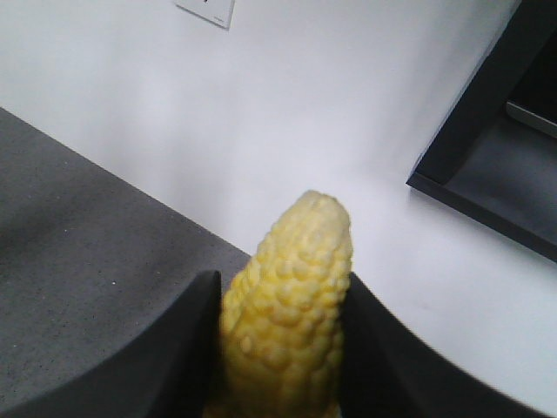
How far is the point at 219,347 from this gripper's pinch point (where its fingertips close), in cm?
2.0

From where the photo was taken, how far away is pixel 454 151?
0.434 meters

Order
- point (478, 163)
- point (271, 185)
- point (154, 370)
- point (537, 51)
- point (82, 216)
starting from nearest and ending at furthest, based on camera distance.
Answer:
point (154, 370) < point (537, 51) < point (478, 163) < point (271, 185) < point (82, 216)

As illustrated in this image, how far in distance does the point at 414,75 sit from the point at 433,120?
57mm

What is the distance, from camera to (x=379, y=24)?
468mm

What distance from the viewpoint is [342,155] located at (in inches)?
22.43

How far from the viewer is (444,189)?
45.8cm

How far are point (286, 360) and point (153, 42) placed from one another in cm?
60.6

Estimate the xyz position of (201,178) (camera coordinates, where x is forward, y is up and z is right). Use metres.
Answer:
(0.709, 0.031, -0.122)

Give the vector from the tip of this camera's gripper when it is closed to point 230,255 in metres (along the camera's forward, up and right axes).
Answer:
(0.613, -0.070, -0.077)

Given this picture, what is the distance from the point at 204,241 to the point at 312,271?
654 millimetres

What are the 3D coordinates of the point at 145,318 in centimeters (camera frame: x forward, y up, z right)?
(60.7, -16.9, -18.1)

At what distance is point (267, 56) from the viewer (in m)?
0.549

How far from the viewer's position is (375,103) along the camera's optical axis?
0.513m

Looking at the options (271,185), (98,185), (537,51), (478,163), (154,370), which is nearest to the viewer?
(154,370)

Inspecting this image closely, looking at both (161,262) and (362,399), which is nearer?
(362,399)

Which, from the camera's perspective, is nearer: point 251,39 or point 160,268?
point 251,39

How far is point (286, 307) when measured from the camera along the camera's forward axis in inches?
3.97

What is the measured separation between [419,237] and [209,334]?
1.710ft

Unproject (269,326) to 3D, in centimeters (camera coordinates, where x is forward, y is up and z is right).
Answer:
(10.1, -3.0, -0.1)

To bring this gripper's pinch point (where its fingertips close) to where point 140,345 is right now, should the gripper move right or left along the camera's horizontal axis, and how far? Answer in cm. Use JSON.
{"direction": "left", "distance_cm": 2.5}

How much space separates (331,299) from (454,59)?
0.423 m

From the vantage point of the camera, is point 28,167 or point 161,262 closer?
point 161,262

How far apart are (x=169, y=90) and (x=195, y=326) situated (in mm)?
609

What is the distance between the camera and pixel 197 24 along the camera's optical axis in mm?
572

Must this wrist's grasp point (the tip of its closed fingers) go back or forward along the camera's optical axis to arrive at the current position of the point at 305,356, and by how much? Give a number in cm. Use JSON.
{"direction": "back", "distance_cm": 2.0}

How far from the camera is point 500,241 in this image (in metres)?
0.531
